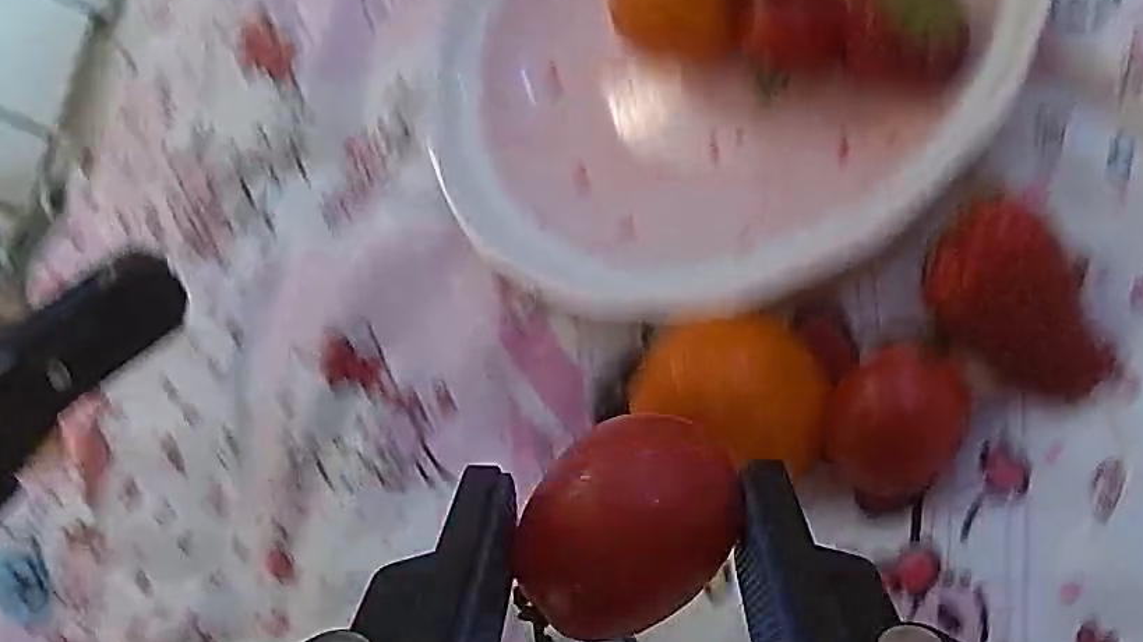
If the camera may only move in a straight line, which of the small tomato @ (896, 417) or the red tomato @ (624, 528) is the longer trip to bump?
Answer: The small tomato.
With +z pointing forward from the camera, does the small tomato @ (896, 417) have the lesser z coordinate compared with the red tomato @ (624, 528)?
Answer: No.
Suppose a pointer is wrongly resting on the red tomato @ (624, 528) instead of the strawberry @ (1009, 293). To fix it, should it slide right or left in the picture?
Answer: Right.
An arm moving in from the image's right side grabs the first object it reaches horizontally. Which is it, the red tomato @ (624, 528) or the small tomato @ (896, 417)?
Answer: The small tomato.
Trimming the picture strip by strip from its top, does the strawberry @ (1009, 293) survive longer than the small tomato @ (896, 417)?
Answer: No.
